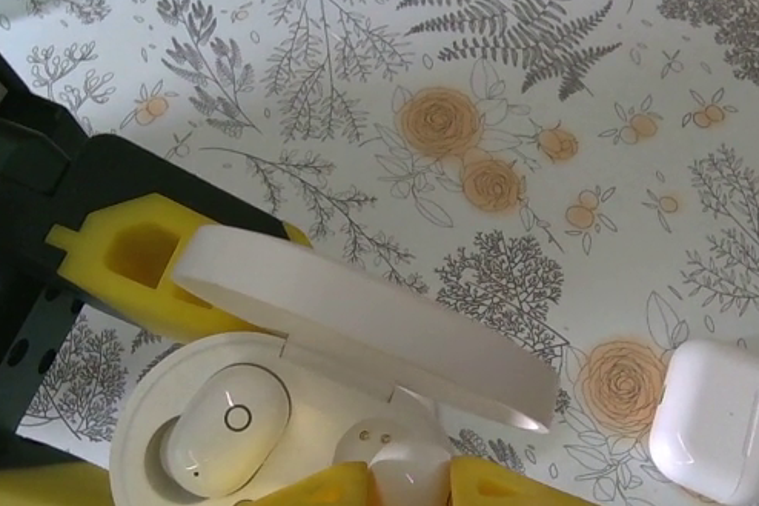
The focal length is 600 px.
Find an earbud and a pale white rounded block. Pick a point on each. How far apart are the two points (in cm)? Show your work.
Earbud: at (232, 423), depth ≈ 9.2 cm
Pale white rounded block: at (718, 425), depth ≈ 22.1 cm
Difference in the image plane ≈ 14.8 cm
Depth difference = 22.1 - 9.2 = 12.9 cm
Total distance = √(difference in the image plane² + depth difference²) = √(14.8² + 12.9²) = 19.6 cm
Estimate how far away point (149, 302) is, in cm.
10.1
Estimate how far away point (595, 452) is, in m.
0.238
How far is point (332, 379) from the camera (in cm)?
10.4
